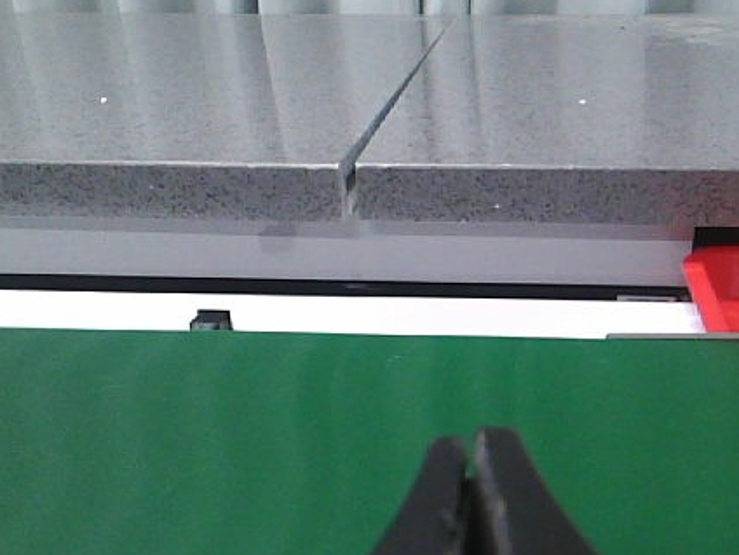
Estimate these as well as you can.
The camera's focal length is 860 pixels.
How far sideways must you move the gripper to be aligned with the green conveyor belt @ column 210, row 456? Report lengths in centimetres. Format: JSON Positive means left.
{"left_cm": 9.8}
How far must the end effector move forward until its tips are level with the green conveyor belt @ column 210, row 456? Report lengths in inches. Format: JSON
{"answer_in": 6.9}
